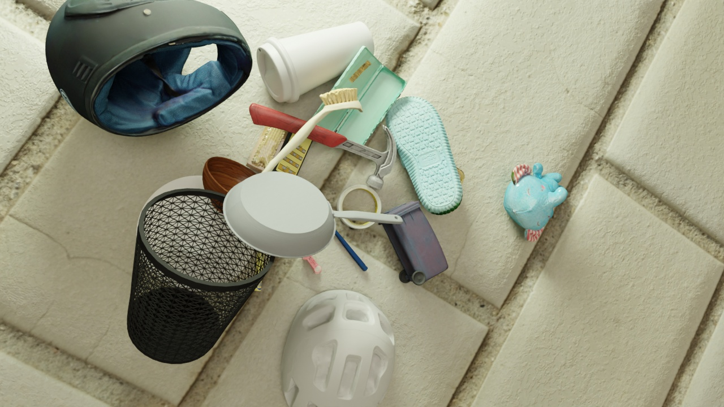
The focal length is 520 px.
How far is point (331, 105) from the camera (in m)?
0.96
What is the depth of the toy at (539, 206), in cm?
116.9
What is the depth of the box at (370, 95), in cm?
108.0
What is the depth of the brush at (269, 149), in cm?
105.6
